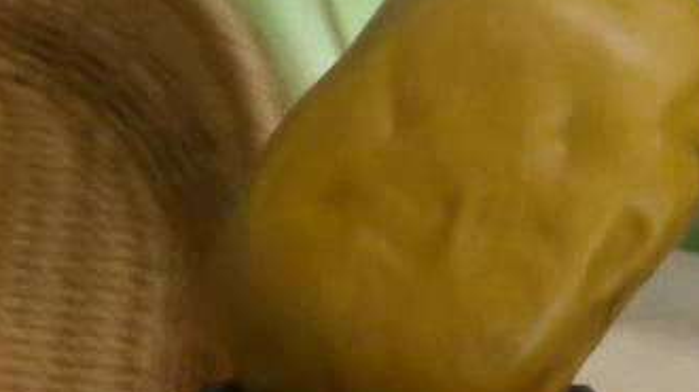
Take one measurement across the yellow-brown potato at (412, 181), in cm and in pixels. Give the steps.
Actual size ≈ 4.6 cm
Opposite edges: (298, 102), (613, 320)
Size in the image = sqrt((613 - 298)^2 + (320 - 102)^2) = 383 px
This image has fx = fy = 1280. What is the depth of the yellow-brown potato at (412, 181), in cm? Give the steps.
Depth = focal length * actual size / size in the image = 1280 * 4.6 / 383 = 15.4 cm
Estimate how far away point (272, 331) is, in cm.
15.7
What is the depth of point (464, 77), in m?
0.147
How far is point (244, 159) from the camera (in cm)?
37.5
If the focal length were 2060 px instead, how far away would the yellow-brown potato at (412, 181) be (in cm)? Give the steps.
Depth = focal length * actual size / size in the image = 2060 * 4.6 / 383 = 24.7 cm
